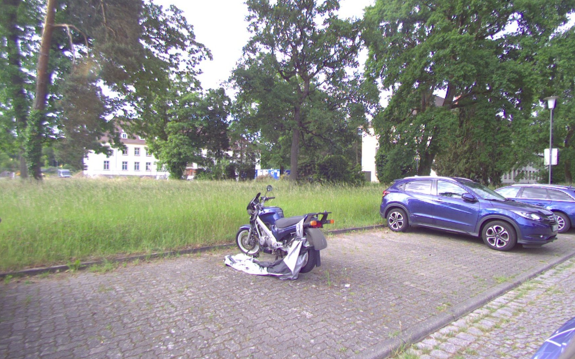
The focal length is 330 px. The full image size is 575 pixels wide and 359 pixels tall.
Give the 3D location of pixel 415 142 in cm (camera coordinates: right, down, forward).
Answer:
(1026, -289, 2618)

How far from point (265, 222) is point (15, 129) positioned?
77.4 feet

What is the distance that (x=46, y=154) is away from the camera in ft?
66.7

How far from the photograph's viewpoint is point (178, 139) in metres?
45.9

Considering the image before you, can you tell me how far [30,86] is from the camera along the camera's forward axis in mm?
20338

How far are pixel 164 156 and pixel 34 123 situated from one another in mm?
27872

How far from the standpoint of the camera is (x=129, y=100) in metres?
26.0

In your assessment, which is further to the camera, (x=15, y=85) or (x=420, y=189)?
(x=15, y=85)

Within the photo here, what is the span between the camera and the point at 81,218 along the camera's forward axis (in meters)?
5.91

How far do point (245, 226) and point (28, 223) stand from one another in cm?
350

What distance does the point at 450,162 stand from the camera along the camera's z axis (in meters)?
44.8

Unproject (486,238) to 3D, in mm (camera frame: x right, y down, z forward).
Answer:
(4600, 1300, 7568)

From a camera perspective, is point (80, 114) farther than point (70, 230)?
Yes

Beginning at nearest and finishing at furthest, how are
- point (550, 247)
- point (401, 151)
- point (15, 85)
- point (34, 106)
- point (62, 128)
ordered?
1. point (550, 247)
2. point (62, 128)
3. point (34, 106)
4. point (15, 85)
5. point (401, 151)

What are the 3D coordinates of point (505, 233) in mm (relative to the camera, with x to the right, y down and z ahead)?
(4839, 1150, 7268)

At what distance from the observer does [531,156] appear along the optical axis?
50.1 metres

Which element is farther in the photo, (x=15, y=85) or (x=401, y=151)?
(x=401, y=151)

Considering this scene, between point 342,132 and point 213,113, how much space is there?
26.6 metres

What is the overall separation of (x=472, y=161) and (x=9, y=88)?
4707 cm

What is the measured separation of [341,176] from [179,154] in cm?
2915

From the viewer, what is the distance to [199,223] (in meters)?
7.04

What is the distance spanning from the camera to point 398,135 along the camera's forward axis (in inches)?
1421

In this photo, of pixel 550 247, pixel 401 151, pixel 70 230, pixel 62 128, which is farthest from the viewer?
pixel 401 151
